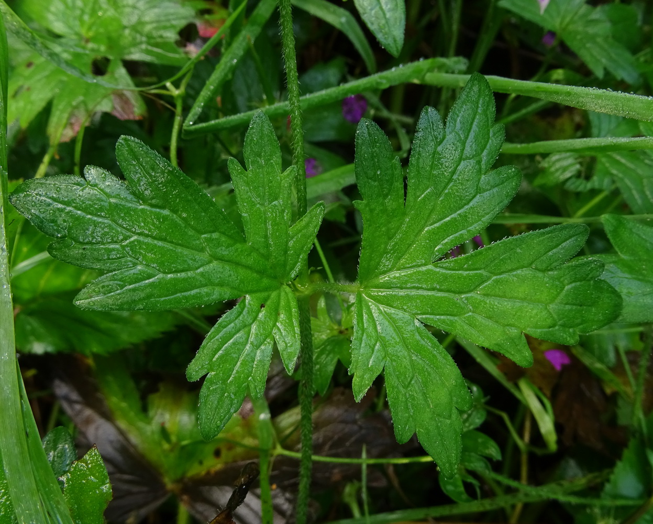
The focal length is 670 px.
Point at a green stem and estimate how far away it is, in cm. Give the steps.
Position in the image: (324, 95)
Endpoints: (184, 132), (448, 62)
Size in the image = √((448 - 184)² + (132 - 62)²) = 273 px
True size ≈ 5.8 cm
Depth = focal length · true size / size in the image = 670 · 5.8 / 273 = 14.2 cm
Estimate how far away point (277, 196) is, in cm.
11.1
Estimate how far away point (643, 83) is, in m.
0.16
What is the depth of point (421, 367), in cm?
11.3
